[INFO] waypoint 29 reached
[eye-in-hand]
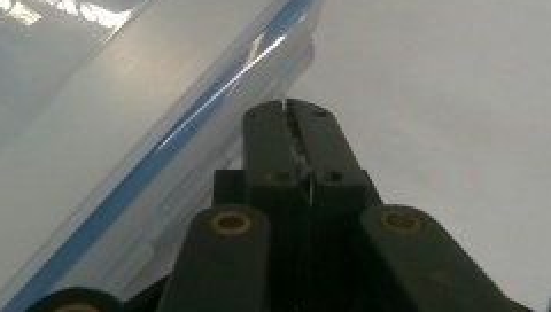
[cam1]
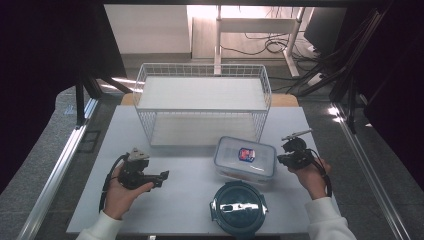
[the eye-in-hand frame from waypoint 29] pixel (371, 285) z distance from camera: 7.1 centimeters
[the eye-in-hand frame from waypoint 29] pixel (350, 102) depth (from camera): 17.2 centimeters
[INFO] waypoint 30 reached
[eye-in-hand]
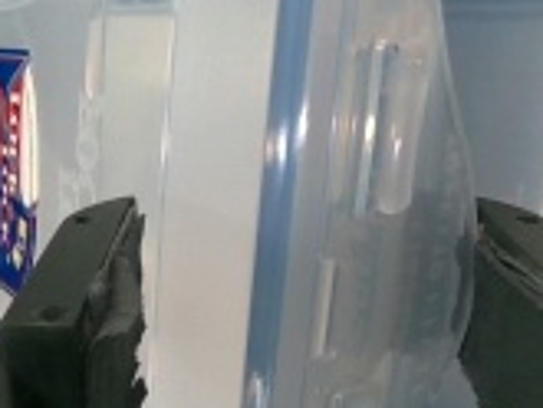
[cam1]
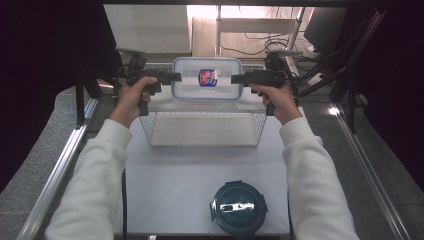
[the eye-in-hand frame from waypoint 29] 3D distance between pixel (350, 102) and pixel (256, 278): 11.9 centimeters
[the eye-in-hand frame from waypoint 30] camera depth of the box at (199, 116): 9.0 centimeters
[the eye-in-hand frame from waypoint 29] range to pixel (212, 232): 7.1 centimeters
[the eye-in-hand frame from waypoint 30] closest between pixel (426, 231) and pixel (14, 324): pixel (14, 324)
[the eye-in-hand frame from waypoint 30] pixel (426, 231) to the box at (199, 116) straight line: 3.2 centimeters
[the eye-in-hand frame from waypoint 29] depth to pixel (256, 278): 6.2 centimeters
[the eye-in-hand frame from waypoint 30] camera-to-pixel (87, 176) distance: 13.4 centimeters
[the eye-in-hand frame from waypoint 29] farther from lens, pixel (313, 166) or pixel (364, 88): pixel (364, 88)
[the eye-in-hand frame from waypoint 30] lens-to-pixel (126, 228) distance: 9.1 centimeters
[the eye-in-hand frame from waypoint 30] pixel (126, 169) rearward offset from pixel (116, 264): 2.9 centimeters
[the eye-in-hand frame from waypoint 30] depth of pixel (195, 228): 9.2 centimeters
